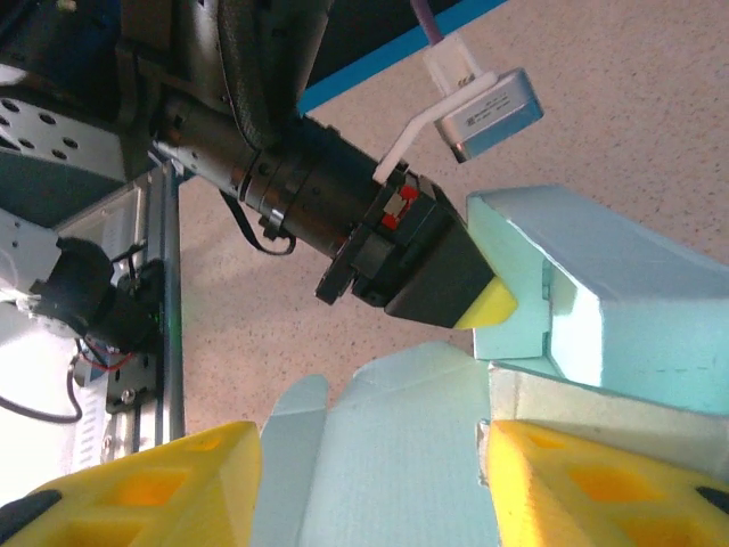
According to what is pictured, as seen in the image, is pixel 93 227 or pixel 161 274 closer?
pixel 161 274

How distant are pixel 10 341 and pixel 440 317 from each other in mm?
685

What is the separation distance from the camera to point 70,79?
17.9 centimetres

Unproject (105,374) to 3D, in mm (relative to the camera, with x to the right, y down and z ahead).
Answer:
(-311, 115, 527)

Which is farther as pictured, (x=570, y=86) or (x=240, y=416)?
(x=570, y=86)

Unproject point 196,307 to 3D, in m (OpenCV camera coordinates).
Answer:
(-0.200, 0.034, 0.525)

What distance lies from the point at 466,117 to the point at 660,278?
0.377 feet

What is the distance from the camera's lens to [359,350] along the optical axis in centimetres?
41.3

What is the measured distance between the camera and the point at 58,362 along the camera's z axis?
573 millimetres

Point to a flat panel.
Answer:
(399, 456)

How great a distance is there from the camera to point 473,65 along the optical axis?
20.4 cm

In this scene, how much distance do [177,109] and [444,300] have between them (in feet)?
0.509

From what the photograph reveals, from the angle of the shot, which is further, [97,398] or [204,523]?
[97,398]

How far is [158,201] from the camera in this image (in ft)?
2.211

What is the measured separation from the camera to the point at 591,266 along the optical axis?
114 millimetres

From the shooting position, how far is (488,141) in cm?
19.4

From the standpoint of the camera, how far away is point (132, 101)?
18.6cm

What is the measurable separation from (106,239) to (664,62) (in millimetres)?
754
